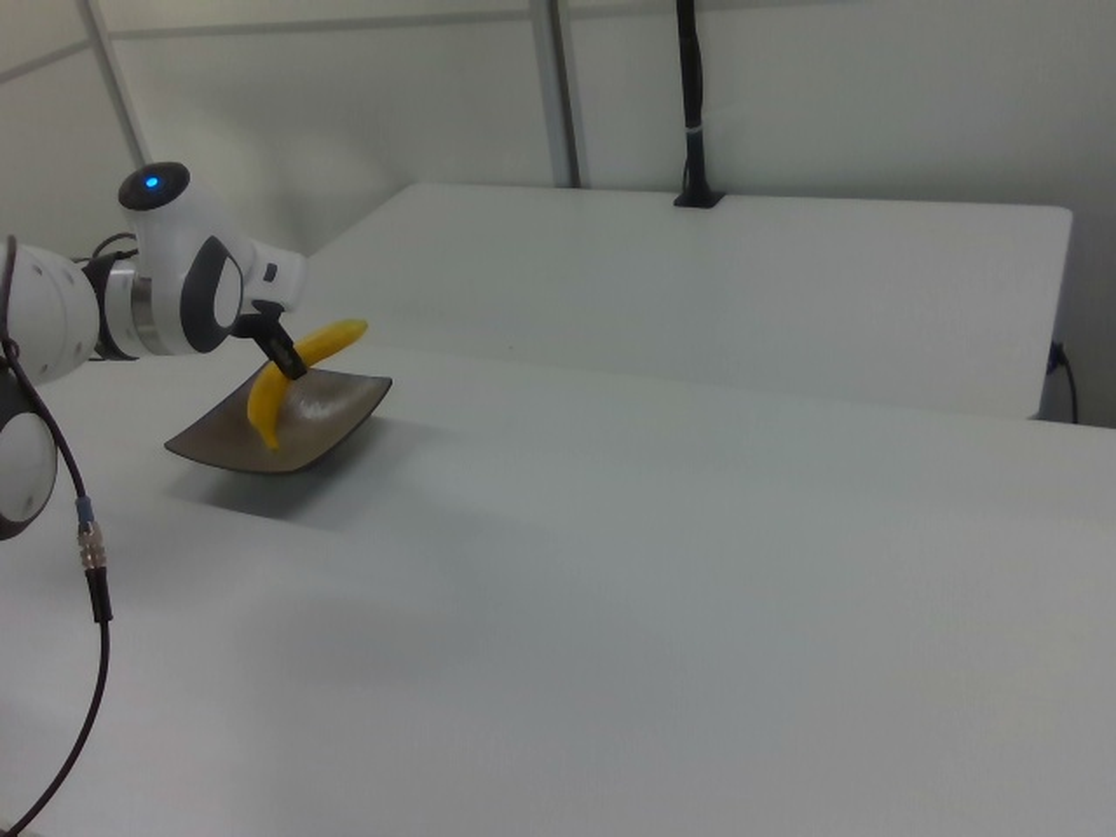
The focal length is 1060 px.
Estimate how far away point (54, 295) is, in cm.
76.2
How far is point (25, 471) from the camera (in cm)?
64.2
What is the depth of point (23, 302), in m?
0.729
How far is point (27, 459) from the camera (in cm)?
64.4
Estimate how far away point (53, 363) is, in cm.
77.3
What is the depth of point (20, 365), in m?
0.736
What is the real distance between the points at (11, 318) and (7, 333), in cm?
1.1
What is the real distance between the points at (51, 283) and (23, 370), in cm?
6.8
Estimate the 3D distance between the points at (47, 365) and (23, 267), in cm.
7.1
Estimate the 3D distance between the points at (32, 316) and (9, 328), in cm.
2.3
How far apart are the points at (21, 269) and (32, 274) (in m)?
0.008
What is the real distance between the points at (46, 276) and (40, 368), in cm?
6.7
